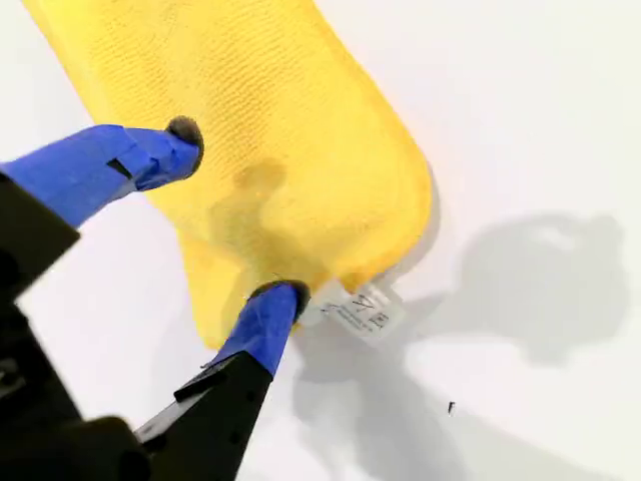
Is a white tag in the frame? yes
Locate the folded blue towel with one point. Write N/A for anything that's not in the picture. N/A
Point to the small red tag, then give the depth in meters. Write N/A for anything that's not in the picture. N/A
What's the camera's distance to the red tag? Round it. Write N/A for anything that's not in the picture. N/A
